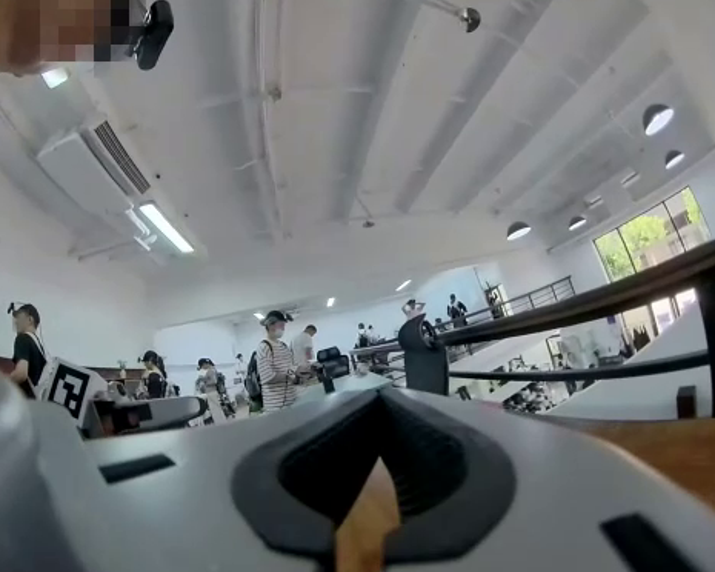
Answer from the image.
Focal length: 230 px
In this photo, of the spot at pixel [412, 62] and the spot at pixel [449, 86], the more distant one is the spot at pixel [449, 86].
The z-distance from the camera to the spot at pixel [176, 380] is four hundred two centimetres.
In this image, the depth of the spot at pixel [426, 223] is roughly five hundred eight centimetres.
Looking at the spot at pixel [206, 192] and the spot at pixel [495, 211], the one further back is the spot at pixel [495, 211].
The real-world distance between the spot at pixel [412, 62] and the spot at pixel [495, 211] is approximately four hundred sixty-eight centimetres.
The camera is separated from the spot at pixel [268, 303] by four hundred three centimetres.
